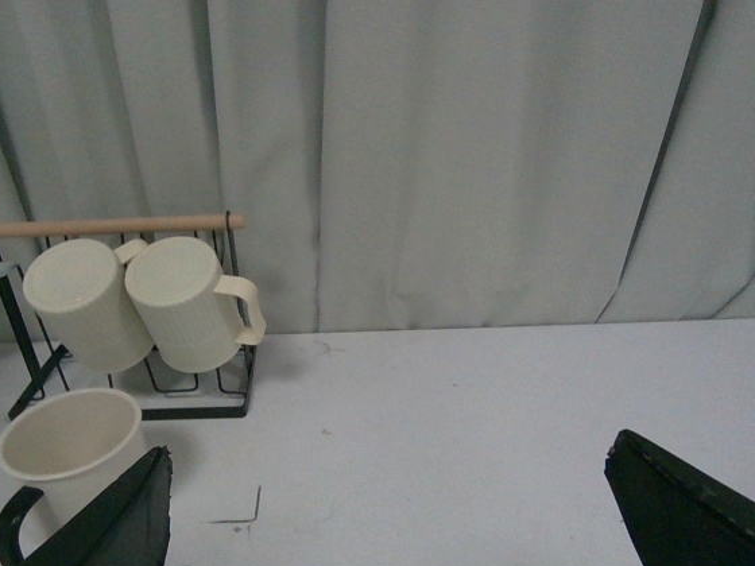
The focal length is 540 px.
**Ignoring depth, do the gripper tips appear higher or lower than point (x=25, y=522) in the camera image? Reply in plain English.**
The gripper tips are higher in the camera image.

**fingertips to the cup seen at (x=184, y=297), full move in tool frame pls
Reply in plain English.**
Using the gripper's own axes, the move from the fingertips to the cup seen at (x=184, y=297) is 11.5 cm to the left, 11.3 cm down and 28.9 cm forward.

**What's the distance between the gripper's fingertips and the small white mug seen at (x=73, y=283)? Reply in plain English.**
The straight-line distance between the gripper tips and the small white mug seen at (x=73, y=283) is 37.8 cm.

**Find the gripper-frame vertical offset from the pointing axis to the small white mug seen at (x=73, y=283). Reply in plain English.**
For the arm to point straight at the small white mug seen at (x=73, y=283), its up/down shift in gripper coordinates is 10.7 cm down.

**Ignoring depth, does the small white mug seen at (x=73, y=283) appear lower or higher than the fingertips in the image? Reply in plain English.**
In the image, the small white mug seen at (x=73, y=283) appears higher than the fingertips.

